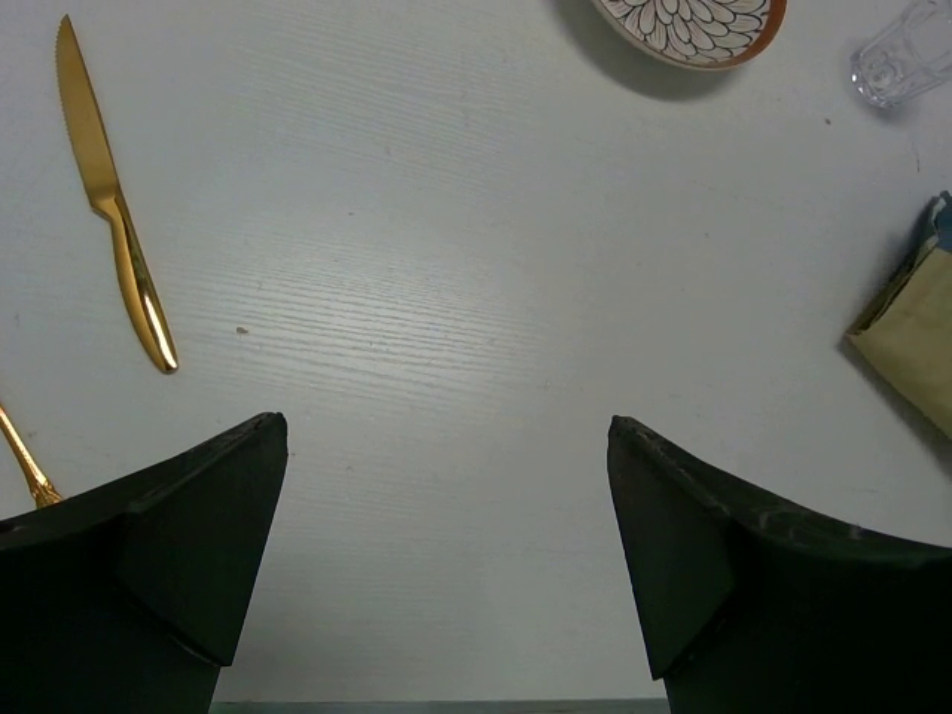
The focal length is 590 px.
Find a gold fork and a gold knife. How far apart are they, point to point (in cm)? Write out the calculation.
Gold fork: at (34, 475), depth ≈ 30.5 cm
Gold knife: at (84, 122), depth ≈ 33.3 cm
Offset across the image ≈ 19.8 cm
Depth offset = 33.3 − 30.5 = 2.8 cm
Straight-line distance = √(offset across the image² + depth offset²) = √(19.8² + 2.8²) = 20.0 cm
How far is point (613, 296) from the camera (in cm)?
42.5
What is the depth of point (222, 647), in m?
0.112
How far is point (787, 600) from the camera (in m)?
0.065
